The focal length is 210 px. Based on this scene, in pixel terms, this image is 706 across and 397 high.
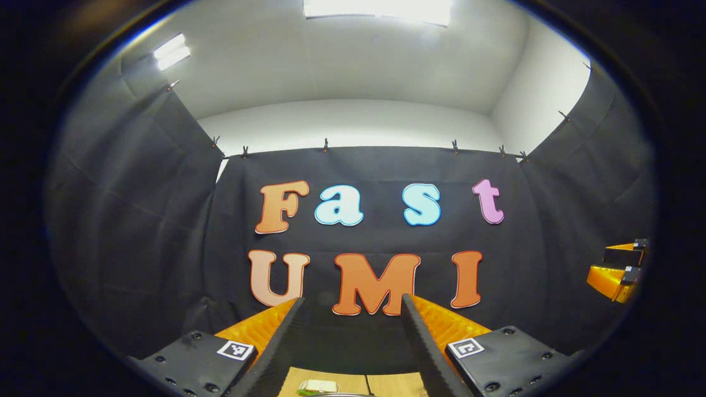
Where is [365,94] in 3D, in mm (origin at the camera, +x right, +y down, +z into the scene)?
(192, -1780, 2610)

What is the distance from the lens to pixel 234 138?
2.594m

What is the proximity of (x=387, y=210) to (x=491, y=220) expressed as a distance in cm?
51.8

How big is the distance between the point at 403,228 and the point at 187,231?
103.8 cm

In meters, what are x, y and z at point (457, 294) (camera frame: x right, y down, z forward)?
(0.423, 0.430, 0.635)

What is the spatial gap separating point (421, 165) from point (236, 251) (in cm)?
110.3

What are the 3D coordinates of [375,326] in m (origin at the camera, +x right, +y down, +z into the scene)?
(0.092, 0.569, 0.627)

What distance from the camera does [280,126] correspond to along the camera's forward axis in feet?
8.543

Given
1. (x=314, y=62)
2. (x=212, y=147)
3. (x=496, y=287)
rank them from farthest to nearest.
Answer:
(x=314, y=62) → (x=212, y=147) → (x=496, y=287)

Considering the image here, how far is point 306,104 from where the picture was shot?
2783 mm

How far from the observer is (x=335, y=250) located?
31.91 inches

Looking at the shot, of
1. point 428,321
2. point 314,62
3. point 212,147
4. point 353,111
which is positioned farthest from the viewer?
point 353,111

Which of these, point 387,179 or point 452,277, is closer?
point 452,277

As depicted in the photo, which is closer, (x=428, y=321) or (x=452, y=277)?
(x=428, y=321)

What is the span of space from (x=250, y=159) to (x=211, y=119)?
3.138 m

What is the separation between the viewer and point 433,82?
2.108m

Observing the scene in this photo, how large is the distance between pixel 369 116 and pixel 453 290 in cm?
252.8

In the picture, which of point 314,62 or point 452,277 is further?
point 314,62

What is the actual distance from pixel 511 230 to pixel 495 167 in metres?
0.461

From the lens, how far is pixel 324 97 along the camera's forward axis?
9.093ft

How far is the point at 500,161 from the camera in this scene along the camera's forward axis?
98.6cm

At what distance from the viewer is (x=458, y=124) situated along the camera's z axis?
2.318 metres

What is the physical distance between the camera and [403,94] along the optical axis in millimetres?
2488
